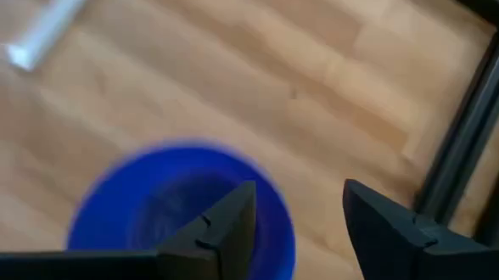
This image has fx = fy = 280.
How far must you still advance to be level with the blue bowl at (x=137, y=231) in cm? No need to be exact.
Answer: 5 cm
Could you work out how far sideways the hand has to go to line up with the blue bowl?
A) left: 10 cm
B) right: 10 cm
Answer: A)
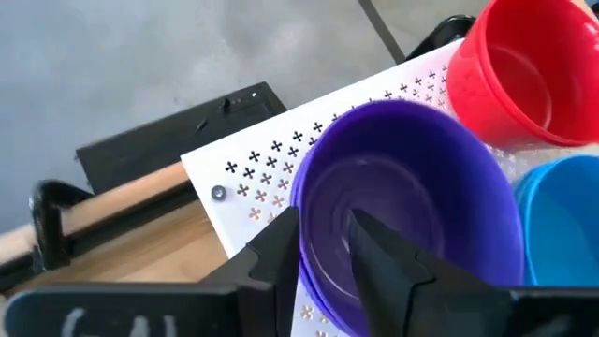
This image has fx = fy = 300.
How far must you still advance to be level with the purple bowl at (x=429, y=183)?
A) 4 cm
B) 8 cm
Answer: B)
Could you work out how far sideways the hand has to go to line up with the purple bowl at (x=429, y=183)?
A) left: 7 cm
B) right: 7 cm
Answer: B)
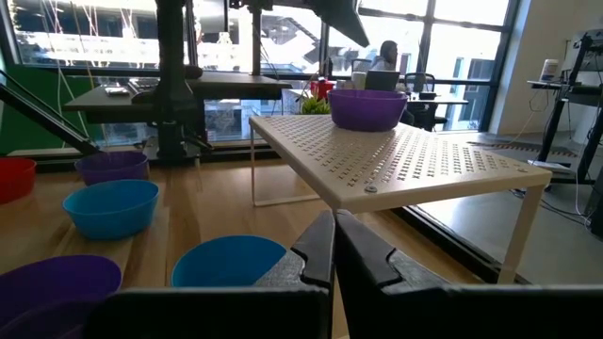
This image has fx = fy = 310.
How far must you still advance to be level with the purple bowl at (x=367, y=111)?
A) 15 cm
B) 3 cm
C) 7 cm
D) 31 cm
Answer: D)
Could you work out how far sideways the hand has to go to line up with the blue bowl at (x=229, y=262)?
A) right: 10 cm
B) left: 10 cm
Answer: B)
